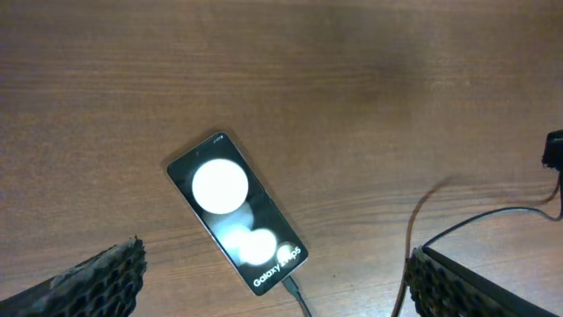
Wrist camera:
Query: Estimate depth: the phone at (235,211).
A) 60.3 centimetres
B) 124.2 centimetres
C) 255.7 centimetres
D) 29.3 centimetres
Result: D)
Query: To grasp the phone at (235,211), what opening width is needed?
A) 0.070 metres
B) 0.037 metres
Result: A)
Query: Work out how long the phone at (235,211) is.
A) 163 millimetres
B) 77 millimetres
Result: A)
